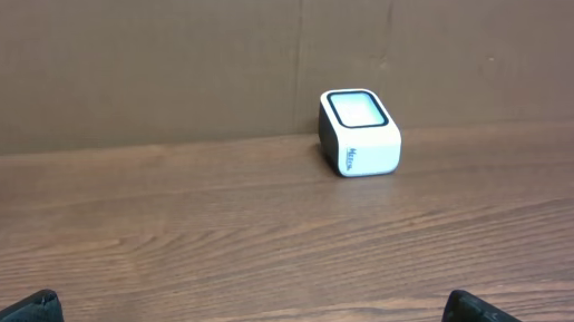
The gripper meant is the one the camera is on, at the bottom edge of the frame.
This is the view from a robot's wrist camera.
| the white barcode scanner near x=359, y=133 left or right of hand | right |
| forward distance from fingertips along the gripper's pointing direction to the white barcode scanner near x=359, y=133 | 39.0 cm |
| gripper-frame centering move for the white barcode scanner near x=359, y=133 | 14.9 cm to the right, 8.0 cm down |
